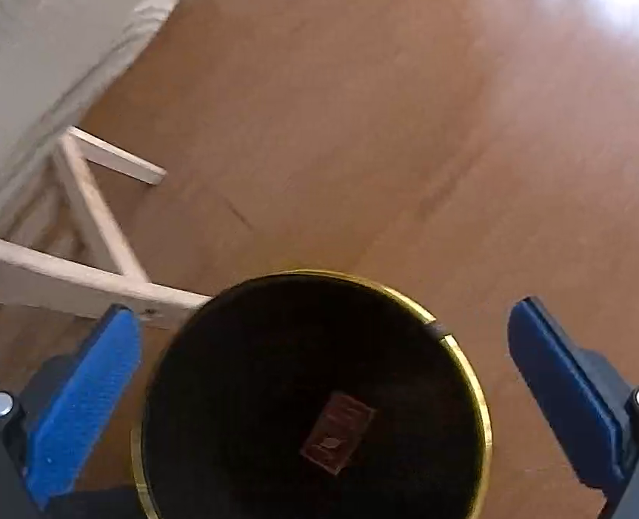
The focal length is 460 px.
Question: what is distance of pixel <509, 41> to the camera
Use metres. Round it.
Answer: 0.65 metres

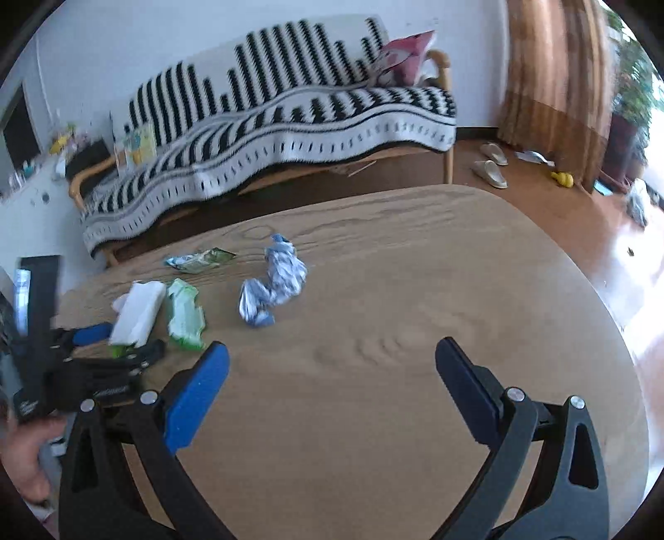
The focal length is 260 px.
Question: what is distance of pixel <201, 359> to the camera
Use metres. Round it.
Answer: 0.09 metres

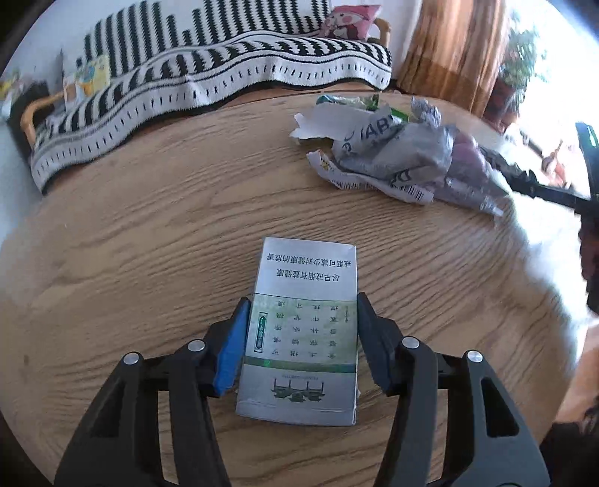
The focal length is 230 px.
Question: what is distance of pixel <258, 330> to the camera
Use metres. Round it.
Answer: 0.11 metres

